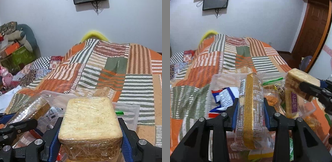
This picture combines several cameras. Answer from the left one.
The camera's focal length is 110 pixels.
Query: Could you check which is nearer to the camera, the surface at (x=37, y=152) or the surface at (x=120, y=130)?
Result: The surface at (x=37, y=152)
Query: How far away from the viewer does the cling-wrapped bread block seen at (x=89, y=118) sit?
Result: ~10.4 centimeters
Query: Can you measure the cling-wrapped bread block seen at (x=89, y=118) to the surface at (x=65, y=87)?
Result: ~36.7 centimeters
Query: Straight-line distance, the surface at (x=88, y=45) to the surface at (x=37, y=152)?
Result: ~65.6 centimeters
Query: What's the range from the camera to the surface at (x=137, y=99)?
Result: ~33.7 centimeters
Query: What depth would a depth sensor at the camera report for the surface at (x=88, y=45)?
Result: ~66.0 centimeters
